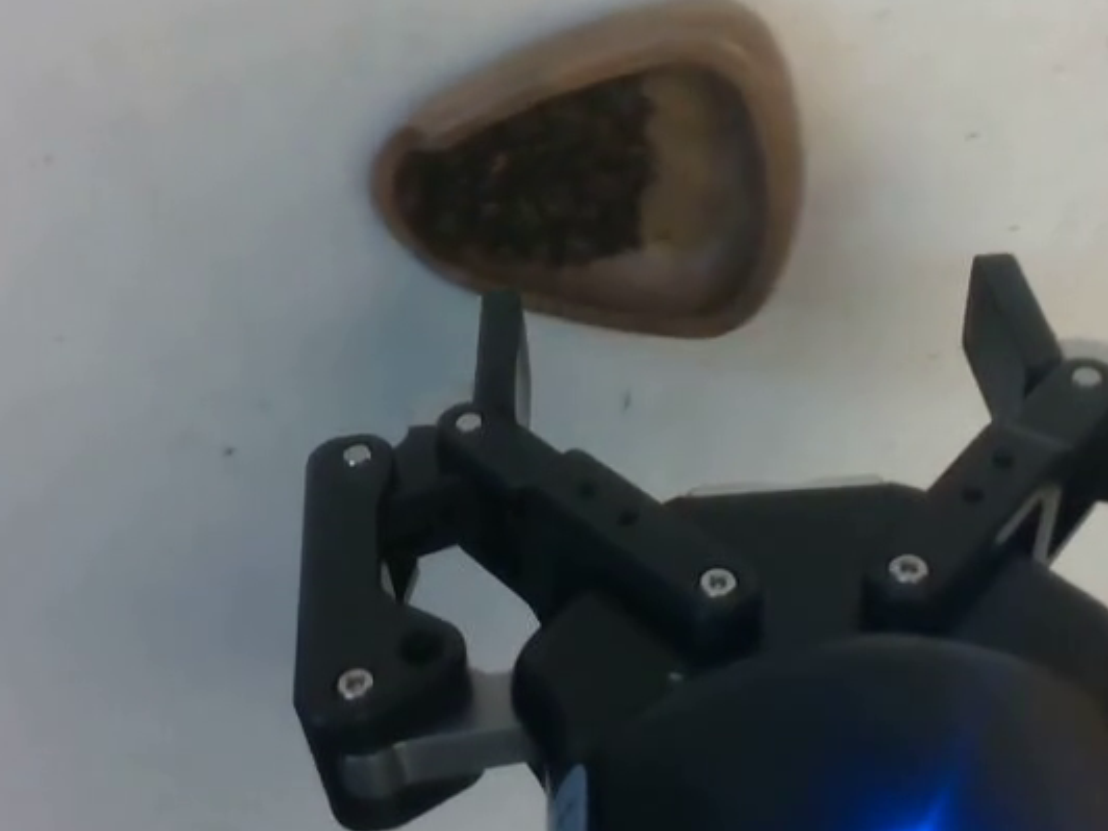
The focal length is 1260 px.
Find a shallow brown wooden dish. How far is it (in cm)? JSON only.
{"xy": [725, 194], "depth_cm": 29.4}
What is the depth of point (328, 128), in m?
0.297
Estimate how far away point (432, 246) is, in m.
0.311
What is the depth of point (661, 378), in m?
0.329
